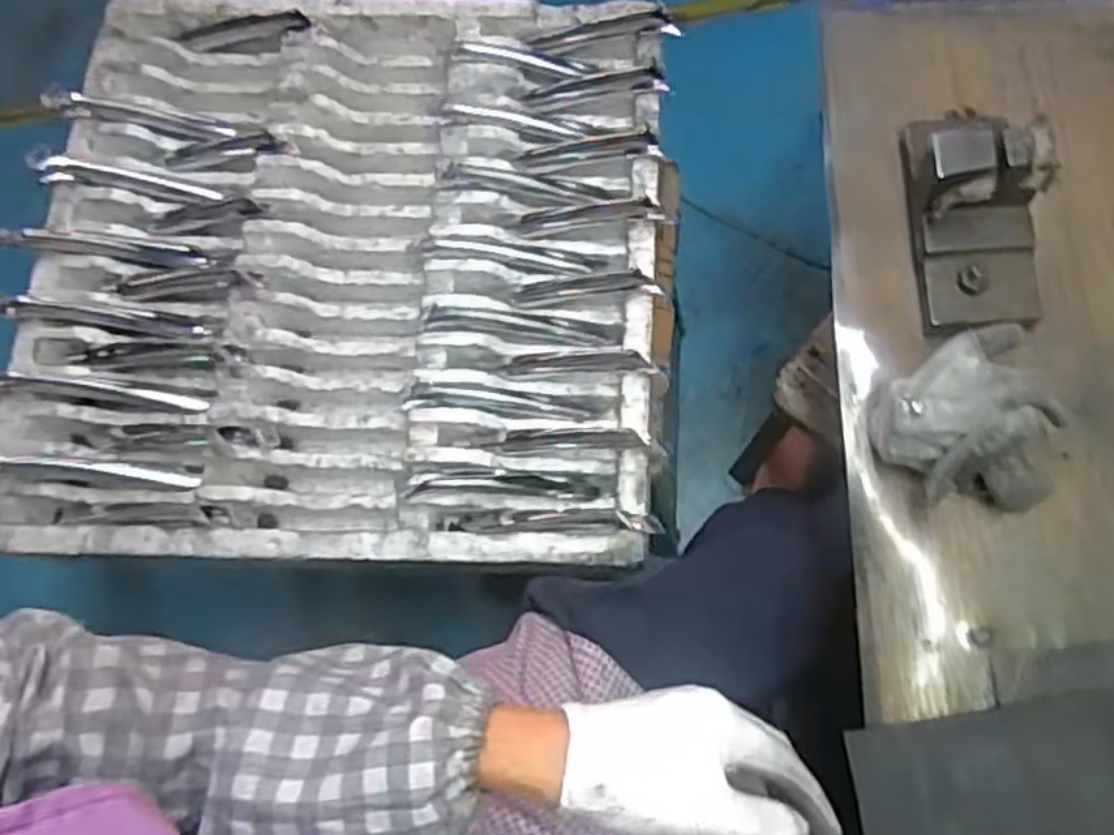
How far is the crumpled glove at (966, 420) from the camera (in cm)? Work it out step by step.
Endpoints: (864, 421), (1066, 421)
Actual size ≈ 10.5 cm
Size in the image = 1066 - 864 = 202 px
Focal length ≈ 880 px
Depth = focal length × actual size / size in the image = 880 × 10.5 / 202 = 45.7 cm
